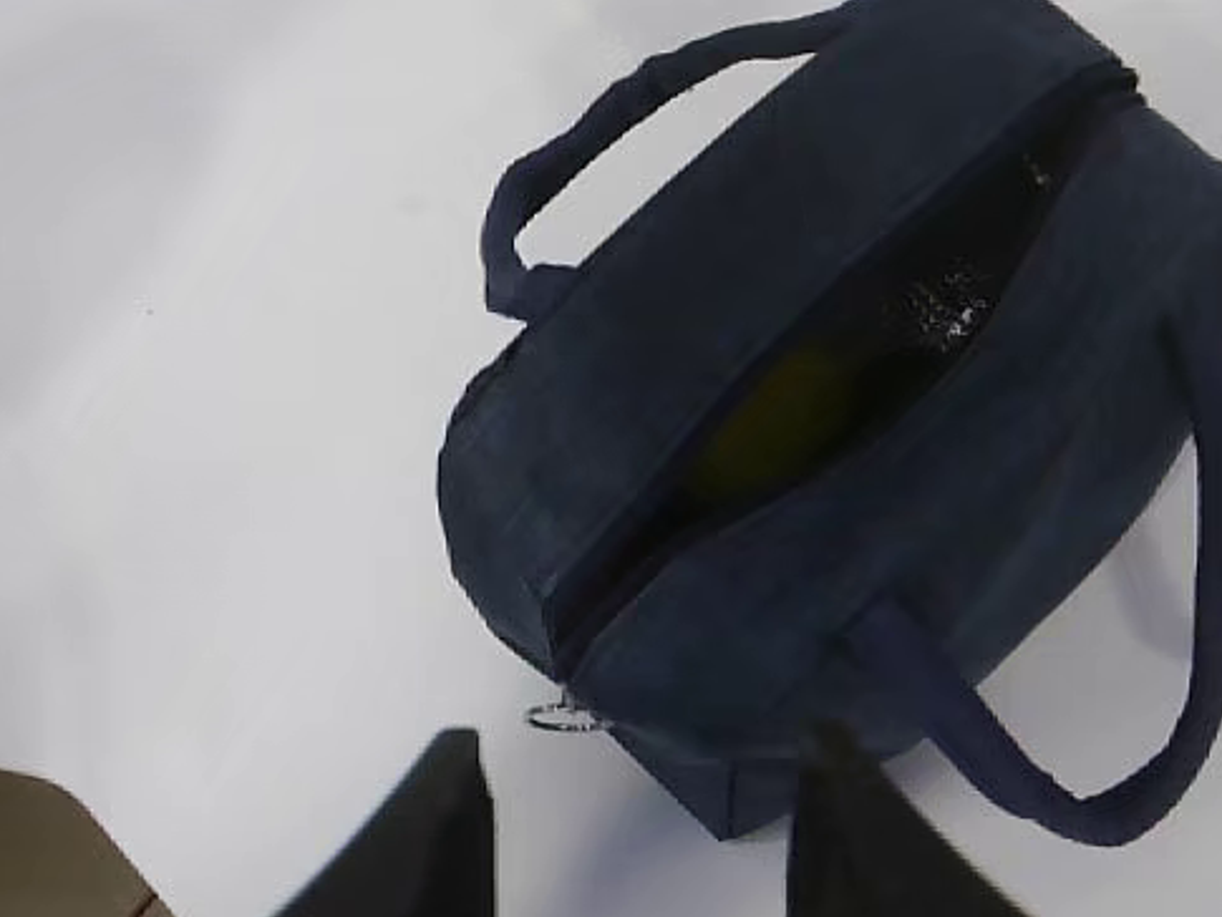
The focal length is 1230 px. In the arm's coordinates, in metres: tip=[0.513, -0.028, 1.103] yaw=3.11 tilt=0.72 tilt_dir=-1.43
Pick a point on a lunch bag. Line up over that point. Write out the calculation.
Lunch bag: pixel (792, 457)
Going straight down, the gripper lands at: (753, 881)
Offset right in the picture ≈ 0.018 m
Offset up in the picture ≈ 0.095 m
Picture right, in the arm's axes = (cos(yaw), sin(yaw)) = (cos(3.11), sin(3.11)) = (-1.000, 0.032)
Picture up, in the arm's axes = (-sin(yaw), cos(yaw)) = (-0.032, -1.000)
Move = offset right * picture right + offset up * picture up = 0.018 * (-1.000, 0.032) + 0.095 * (-0.032, -1.000) = (-0.021, -0.094) m
New position = tip + move = (0.513, -0.028) + (-0.021, -0.094) = (0.492, -0.122) m
Length of the move = sqrt((-0.021)^2 + (-0.094)^2) = 0.096 m
Lined up already (within 0.02 m)? 0.096 >= 0.02, so no
